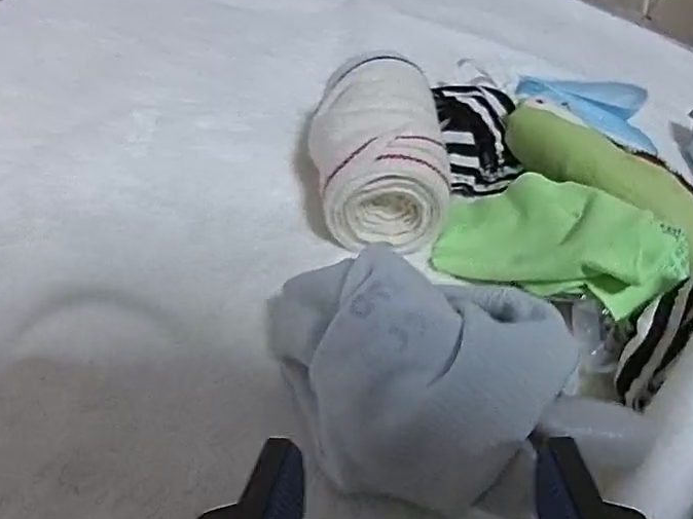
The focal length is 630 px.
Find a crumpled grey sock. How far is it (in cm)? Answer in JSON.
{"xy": [408, 374], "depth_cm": 13.8}
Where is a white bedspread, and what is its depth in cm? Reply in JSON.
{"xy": [7, 261], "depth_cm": 17.1}
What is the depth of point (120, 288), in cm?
17.8
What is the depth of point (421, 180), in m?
0.201
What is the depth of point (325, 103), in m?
0.223
